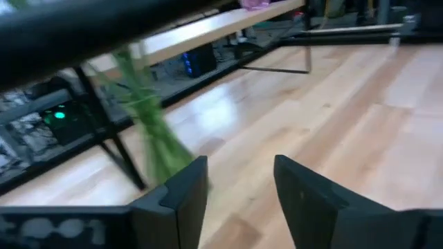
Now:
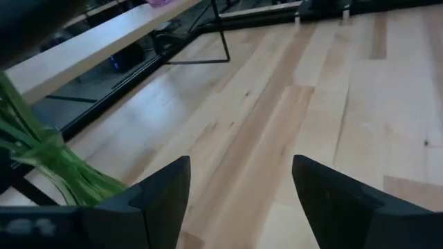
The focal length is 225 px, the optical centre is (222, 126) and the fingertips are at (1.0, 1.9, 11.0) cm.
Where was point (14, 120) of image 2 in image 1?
[132, 71]
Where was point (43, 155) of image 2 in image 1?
[141, 109]
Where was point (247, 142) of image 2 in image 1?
[322, 150]
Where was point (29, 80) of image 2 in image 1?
[140, 53]
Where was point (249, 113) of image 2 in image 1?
[327, 124]
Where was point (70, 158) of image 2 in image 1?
[158, 118]
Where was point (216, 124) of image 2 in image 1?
[289, 128]
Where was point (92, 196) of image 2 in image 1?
[167, 161]
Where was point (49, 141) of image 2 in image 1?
[148, 97]
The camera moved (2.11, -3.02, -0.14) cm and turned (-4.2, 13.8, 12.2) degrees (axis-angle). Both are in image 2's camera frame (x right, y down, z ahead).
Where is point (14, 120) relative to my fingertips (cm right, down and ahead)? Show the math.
Same point in image 1: (132, 71)
Lens distortion: small
With the camera's turn undone = (132, 71) rotated by (4.2, -13.8, -12.2) degrees = (45, 74)
Parallax in y = 74 − 120 = -46 px
Pixels from centre = 74 − 126 = -52 px
Depth = (focal length × move down − pixels from centre × move ahead) ÷ parallax = (225 × (-3.02) − (-52) × (-0.14)) ÷ (-46) = (-679.5 − 7.28) ÷ (-46) = -686.78 ÷ (-46) = 14.9 cm
Right of the camera ≈ -14.0 cm
Down from the camera ≈ -0.4 cm
Offset = (right, down, depth) − fingertips = (-14.0, -0.4, 14.9) − (1.0, 1.9, 11.0) = (-15.0, -2.3, 3.9) cm
Between the fingers? no
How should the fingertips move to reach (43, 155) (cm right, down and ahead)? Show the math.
Same point in image 1: (141, 109)
Lens distortion: small
With the camera's turn undone = (141, 109) rotated by (4.2, -13.8, -12.2) degrees = (68, 115)
Parallax in y = 115 − 155 = -40 px
Pixels from centre = 115 − 126 = -11 px
Depth = (focal length × move down − pixels from centre × move ahead) ÷ parallax = (225 × (-3.02) − (-11) × (-0.14)) ÷ (-40) = (-679.5 − 1.54) ÷ (-40) = -681.04 ÷ (-40) = 17.0 cm
Right of the camera ≈ -13.7 cm
Down from the camera ≈ 2.3 cm
Offset = (right, down, depth) − fingertips = (-13.7, 2.3, 17.0) − (1.0, 1.9, 11.0) = (-14.7, 0.4, 6.0) cm
Between the fingers? no
